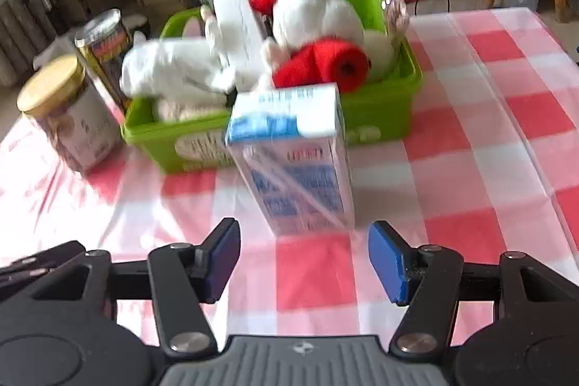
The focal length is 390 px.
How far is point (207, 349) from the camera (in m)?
0.06
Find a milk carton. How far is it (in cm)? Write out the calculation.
Position in the image: (286, 144)
Edge pixels: (238, 167), (346, 154)
Span in pixels = √((346 − 238)² + (167 − 154)²) = 109 px
Actual span ≈ 6.3 cm
Distance = focal length × actual span ÷ span in pixels = 390 × 6.3 ÷ 109 = 22.5 cm
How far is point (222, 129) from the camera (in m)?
0.30
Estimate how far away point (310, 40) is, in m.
0.27
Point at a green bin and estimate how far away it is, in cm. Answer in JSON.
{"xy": [378, 109], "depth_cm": 28.9}
